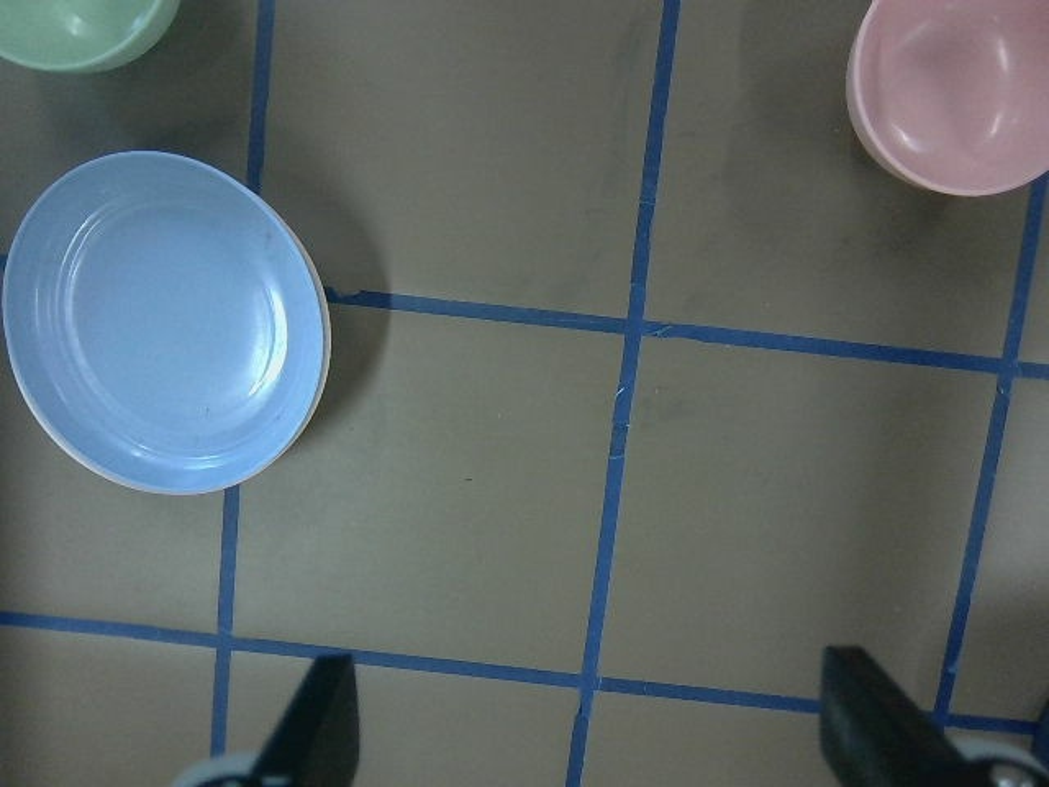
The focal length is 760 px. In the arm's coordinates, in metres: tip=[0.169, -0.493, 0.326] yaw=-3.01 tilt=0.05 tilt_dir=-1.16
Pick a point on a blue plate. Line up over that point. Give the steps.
Blue plate: at (166, 312)
Where the gripper would land: (556, 451)
Error right in the image: about -0.244 m
Error up in the image: about 0.095 m
Image right, in the arm's axes = (cos(yaw), sin(yaw)) = (cos(-3.01), sin(-3.01)) = (-0.991, -0.131)
Image up, in the arm's axes = (-sin(yaw), cos(yaw)) = (0.131, -0.991)
Move = error right * image right + error up * image up = -0.244 * (-0.991, -0.131) + 0.095 * (0.131, -0.991) = (0.254, -0.062) m
New position = tip + move = (0.169, -0.493) + (0.254, -0.062) = (0.423, -0.555) m
Length of the move = sqrt(0.254^2 + (-0.062)^2) = 0.261 m
Already lined up (within 0.02 m)? 0.261 >= 0.02, so no
